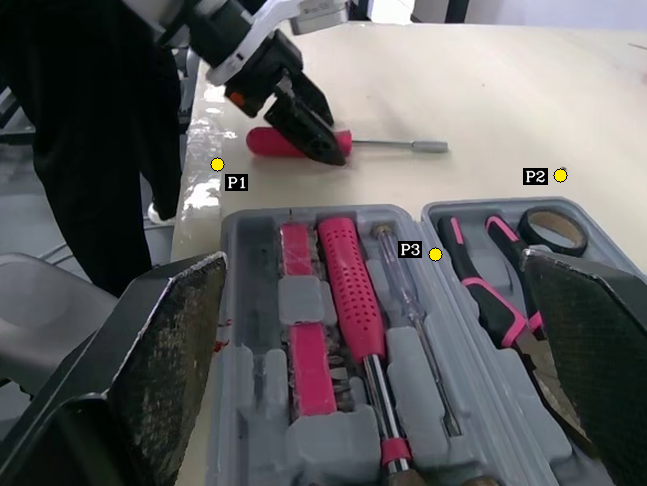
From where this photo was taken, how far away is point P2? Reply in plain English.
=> Roughly 37.1 cm.
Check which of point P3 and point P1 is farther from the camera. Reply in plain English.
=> I think point P1.
